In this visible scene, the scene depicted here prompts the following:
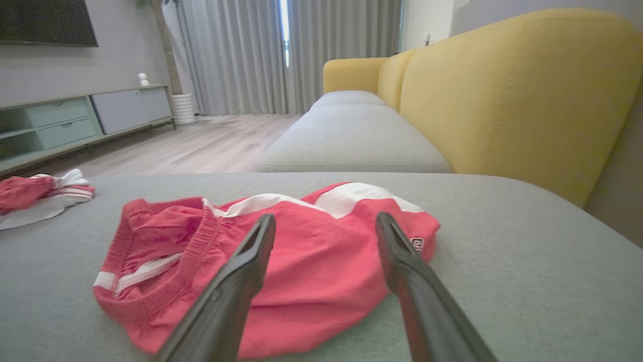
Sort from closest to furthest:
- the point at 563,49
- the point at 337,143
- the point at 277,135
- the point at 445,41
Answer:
the point at 563,49 < the point at 337,143 < the point at 445,41 < the point at 277,135

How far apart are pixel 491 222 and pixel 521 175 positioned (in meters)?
0.379

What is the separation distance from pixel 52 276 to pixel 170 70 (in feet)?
11.613

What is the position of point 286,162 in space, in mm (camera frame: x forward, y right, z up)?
(684, -97, 107)

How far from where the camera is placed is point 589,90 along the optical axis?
0.478 m

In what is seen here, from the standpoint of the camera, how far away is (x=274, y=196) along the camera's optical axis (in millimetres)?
262

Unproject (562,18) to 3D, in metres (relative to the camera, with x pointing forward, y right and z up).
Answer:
(0.459, 0.481, 0.363)

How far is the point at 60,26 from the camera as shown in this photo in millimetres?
1812

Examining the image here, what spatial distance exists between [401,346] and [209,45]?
14.112 ft

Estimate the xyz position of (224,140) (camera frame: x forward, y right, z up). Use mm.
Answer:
(2357, -926, 576)

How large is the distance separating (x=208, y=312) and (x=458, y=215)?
0.340 meters

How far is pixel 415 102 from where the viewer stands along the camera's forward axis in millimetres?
1169

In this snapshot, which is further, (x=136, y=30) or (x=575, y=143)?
(x=136, y=30)

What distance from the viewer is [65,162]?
1.924 meters

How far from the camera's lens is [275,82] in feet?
11.738

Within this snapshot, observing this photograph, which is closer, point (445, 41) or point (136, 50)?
point (445, 41)

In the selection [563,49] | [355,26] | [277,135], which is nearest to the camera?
[563,49]

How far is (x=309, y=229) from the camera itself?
22.8 centimetres

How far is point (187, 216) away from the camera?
0.814ft

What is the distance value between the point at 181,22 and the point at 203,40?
1.203 ft

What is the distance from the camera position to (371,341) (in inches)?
7.38

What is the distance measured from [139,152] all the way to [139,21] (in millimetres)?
1766

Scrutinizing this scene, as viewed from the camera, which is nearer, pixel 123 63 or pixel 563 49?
pixel 563 49
